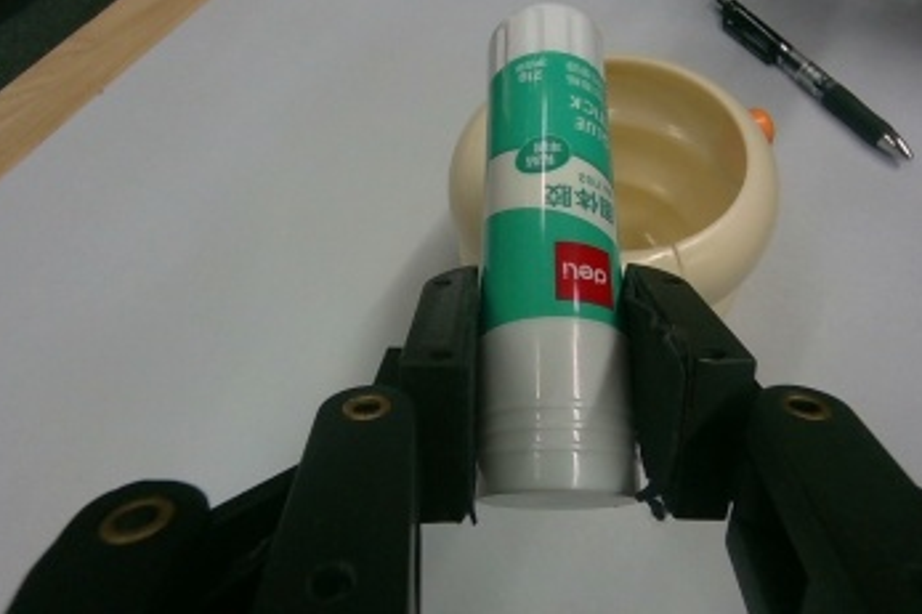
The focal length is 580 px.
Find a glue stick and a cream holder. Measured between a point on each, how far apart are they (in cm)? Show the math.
Glue stick: at (551, 243), depth: about 9.8 cm
Cream holder: at (705, 187), depth: about 20.7 cm
Offset across the image: about 7.2 cm
Depth offset = 20.7 - 9.8 = 10.9 cm
Straight-line distance = sqrt(offset across the image^2 + depth offset^2) = sqrt(7.2^2 + 10.9^2) = 13.1 cm
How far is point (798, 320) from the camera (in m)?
0.25
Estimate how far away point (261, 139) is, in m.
0.32
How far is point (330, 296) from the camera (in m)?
0.27
